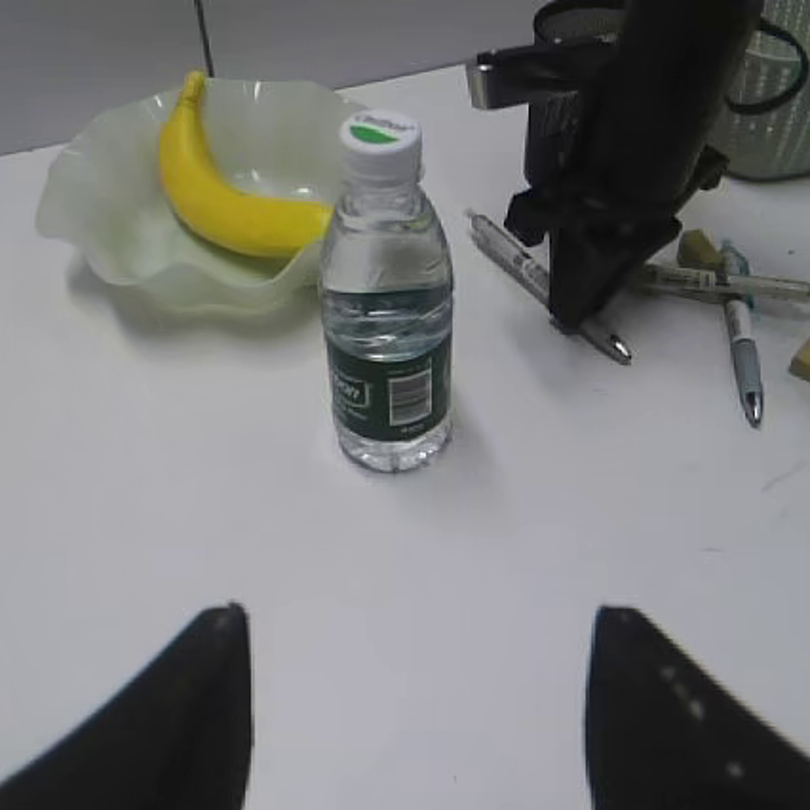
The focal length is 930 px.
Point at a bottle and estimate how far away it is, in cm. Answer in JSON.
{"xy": [385, 267], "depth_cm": 36.9}
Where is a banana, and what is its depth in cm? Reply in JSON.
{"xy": [257, 227], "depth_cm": 53.6}
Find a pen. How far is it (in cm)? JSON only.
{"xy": [499, 246], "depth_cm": 56.6}
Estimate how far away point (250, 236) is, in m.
0.539
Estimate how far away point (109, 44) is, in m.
0.637
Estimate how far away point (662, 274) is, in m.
0.530
